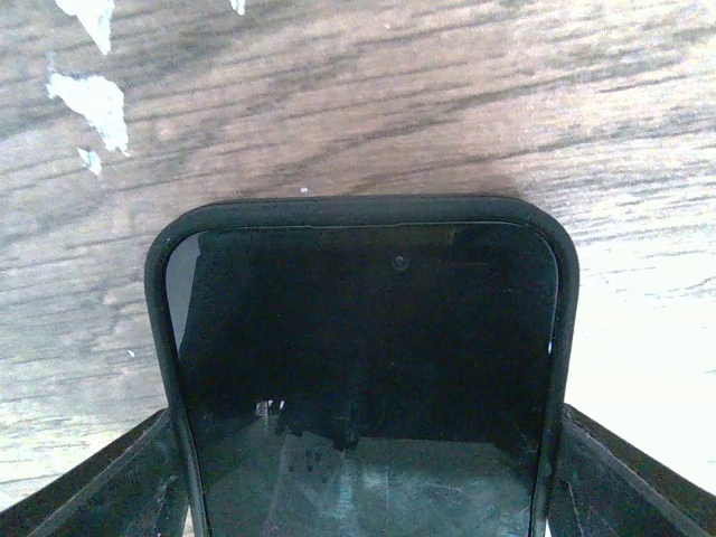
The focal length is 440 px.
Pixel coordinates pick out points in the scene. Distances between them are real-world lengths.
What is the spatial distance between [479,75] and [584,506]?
0.08 metres

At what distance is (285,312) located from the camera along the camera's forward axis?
0.265 ft

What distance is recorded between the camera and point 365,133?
7.9 cm

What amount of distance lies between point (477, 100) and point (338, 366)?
0.05 meters

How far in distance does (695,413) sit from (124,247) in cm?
12.7

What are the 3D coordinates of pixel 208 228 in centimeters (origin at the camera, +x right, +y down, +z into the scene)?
(-2.8, -0.8, 7.9)

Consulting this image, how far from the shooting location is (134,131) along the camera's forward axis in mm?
81

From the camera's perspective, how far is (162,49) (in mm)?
76

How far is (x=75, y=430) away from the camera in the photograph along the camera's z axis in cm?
10.3

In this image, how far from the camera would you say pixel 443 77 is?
0.08 meters

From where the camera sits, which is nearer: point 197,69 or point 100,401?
point 197,69

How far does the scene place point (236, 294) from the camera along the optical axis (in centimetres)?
8.1

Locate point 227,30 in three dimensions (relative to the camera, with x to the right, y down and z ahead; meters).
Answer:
(-0.023, -0.042, 0.075)

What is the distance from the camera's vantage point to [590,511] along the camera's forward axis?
0.243 feet

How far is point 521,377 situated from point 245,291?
0.05 meters
